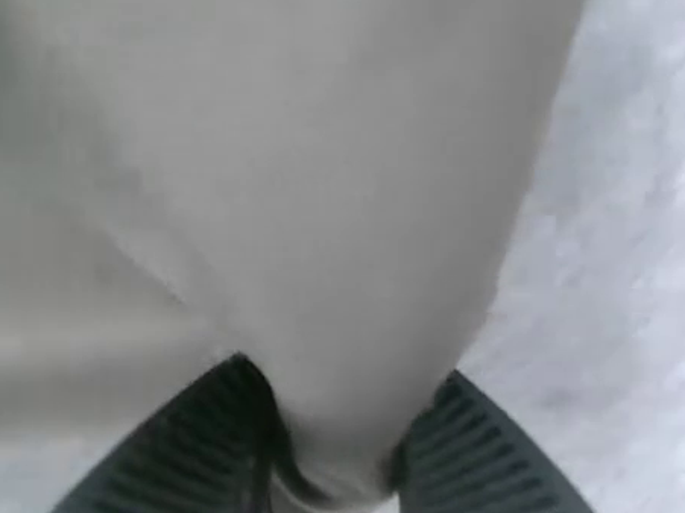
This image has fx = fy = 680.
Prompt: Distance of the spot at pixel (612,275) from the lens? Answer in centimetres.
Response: about 20.3 centimetres

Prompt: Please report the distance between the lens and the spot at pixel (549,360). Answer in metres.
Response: about 0.211 metres

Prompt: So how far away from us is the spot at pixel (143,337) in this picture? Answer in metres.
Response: about 0.150 metres

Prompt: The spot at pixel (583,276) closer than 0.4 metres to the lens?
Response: yes

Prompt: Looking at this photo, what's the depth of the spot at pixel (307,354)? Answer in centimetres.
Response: about 12.0 centimetres

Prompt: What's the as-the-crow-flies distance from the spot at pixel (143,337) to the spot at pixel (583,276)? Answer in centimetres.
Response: about 12.5 centimetres

